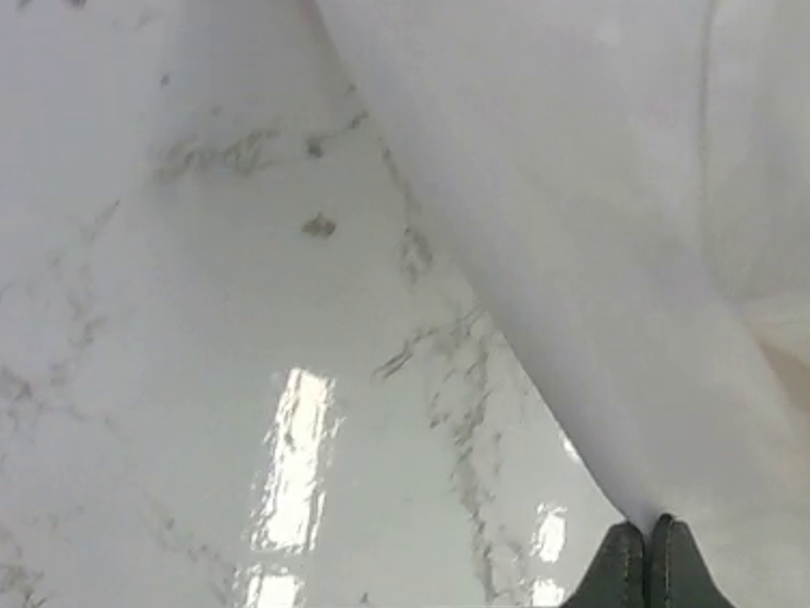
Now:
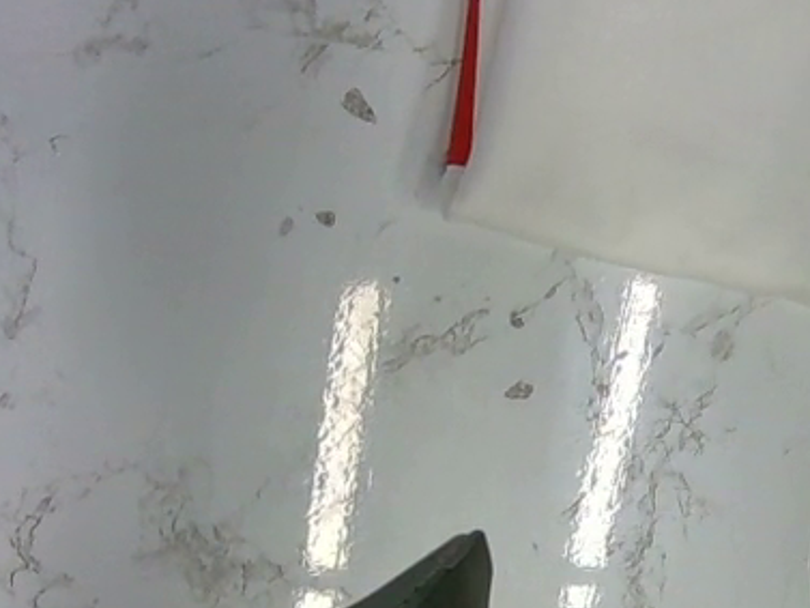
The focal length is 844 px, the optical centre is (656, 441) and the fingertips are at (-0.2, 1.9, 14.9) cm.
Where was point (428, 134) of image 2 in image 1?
out of view
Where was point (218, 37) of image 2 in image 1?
out of view
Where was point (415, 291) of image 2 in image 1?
[190, 99]
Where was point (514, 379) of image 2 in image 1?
[312, 212]
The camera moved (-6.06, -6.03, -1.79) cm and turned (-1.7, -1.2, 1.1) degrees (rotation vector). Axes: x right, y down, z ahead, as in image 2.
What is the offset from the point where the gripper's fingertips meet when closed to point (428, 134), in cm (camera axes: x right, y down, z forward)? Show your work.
Same point in image 1: out of view, so can't triangulate
Estimated depth ≈ 25.7 cm
Right of the camera = (x - centre x) · depth / focal length = (428 - 656) · 25.7 / 844 = -6.9 cm
Down from the camera = (y - centre y) · depth / focal length = (134 - 441) · 25.7 / 844 = -9.3 cm
Offset = (right, down, depth) - fingertips = (-6.9, -9.3, 25.7) - (-0.2, 1.9, 14.9) = (-6.7, -11.2, 10.8) cm
Between the fingers? no
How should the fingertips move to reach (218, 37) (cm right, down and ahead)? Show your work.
Same point in image 1: out of view, so can't triangulate
Estimated depth ≈ 21.9 cm
Right of the camera ≈ -11.5 cm
Down from the camera ≈ -10.6 cm
Offset = (right, down, depth) - fingertips = (-11.5, -10.6, 21.9) - (-0.2, 1.9, 14.9) = (-11.3, -12.5, 7.0) cm
Between the fingers? no
